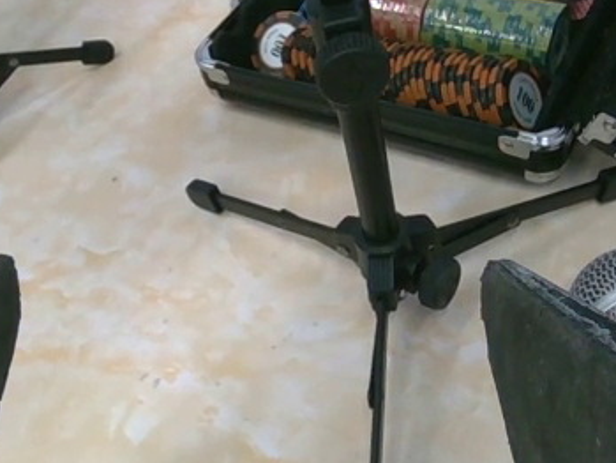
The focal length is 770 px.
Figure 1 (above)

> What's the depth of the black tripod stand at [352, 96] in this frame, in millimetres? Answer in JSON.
{"result_mm": 223}
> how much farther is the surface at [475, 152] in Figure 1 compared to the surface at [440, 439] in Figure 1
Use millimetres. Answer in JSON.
{"result_mm": 63}
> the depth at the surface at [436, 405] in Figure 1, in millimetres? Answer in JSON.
{"result_mm": 308}
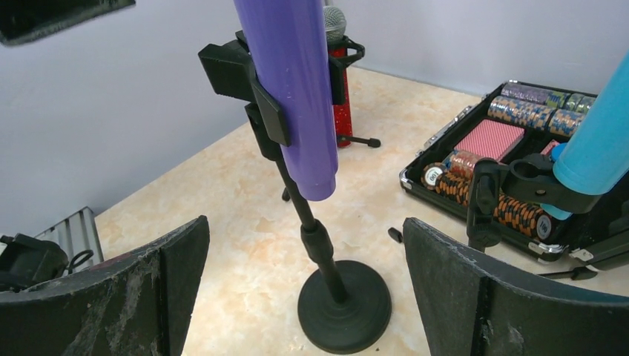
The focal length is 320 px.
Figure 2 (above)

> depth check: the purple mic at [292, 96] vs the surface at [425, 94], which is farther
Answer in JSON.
{"result": "surface at [425, 94]"}
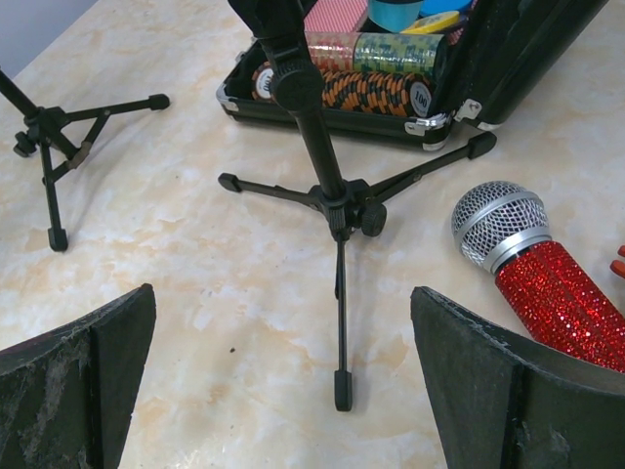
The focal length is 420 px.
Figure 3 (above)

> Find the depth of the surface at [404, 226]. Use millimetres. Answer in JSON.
{"result_mm": 297}
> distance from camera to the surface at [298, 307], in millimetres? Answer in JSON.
{"result_mm": 284}
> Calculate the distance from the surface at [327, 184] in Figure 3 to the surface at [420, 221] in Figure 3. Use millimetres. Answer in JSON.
{"result_mm": 80}
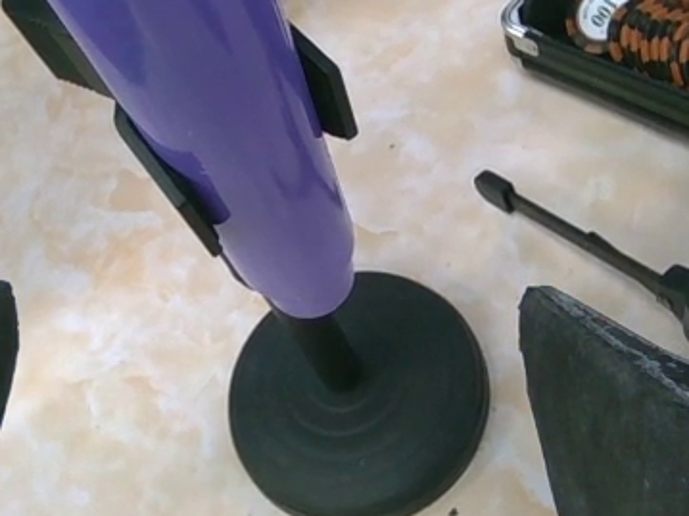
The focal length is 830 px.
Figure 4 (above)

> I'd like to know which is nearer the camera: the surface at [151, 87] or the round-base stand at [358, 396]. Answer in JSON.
{"result": "surface at [151, 87]"}
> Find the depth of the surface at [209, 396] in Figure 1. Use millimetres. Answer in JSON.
{"result_mm": 329}
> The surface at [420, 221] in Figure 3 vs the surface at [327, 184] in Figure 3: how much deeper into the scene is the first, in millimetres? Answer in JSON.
{"result_mm": 41}
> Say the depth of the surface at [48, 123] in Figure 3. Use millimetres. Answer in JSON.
{"result_mm": 385}
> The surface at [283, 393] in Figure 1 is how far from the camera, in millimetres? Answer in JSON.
{"result_mm": 325}
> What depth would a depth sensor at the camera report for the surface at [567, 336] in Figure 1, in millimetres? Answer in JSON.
{"result_mm": 111}
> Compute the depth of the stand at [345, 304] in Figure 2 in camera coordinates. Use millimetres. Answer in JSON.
{"result_mm": 362}
